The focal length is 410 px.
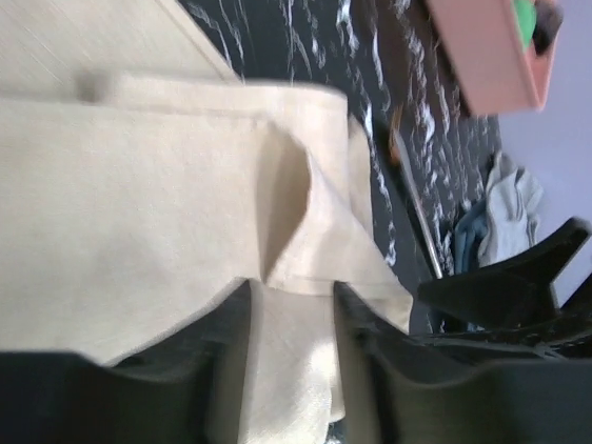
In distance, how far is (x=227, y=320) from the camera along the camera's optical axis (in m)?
0.111

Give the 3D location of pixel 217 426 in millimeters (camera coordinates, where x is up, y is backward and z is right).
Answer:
(-49, -97, -19)

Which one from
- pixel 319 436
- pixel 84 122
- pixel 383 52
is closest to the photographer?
pixel 84 122

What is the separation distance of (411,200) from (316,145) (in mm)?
168

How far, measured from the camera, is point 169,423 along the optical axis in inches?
2.38

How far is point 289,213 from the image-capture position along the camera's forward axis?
0.876 ft

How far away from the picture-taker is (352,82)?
1.161 ft

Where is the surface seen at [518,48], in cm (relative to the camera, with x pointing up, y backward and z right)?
(19.2, -45.4, 24.7)

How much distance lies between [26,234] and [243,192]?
12.0cm

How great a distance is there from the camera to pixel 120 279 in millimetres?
197

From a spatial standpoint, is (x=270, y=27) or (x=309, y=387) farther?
(x=270, y=27)

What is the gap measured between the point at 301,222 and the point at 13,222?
152mm

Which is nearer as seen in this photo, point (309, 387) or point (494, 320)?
point (309, 387)

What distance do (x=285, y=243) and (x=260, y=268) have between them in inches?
0.90

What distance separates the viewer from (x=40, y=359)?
0.119ft

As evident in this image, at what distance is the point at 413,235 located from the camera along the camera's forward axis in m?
0.422

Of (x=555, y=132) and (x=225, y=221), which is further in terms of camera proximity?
(x=555, y=132)

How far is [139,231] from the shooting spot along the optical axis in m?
0.205

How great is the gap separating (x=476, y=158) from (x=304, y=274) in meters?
0.406

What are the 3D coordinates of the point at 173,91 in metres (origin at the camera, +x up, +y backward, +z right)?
(0.071, -0.225, -0.066)

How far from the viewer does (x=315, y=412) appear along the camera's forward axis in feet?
0.706

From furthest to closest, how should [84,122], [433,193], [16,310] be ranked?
[433,193] > [84,122] > [16,310]

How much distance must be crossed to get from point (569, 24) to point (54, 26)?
701 millimetres
